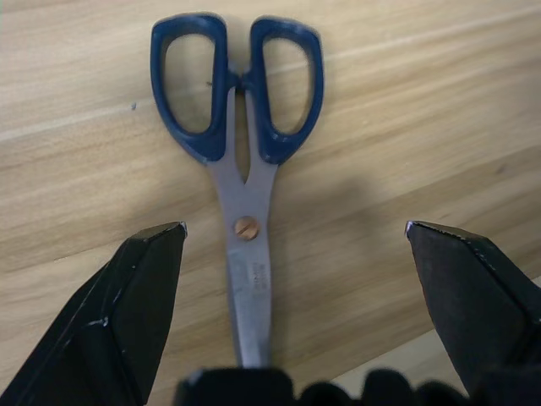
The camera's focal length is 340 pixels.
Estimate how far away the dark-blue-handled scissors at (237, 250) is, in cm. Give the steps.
Real size: about 11.9 cm
Endpoints: (237, 74), (237, 356)
Size in pixels = 356 - 74 = 282 px
Depth = focal length * real size / size in pixels = 340 * 11.9 / 282 = 14.3 cm
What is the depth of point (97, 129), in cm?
14.1
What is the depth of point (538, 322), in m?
0.061
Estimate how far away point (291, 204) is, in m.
0.146
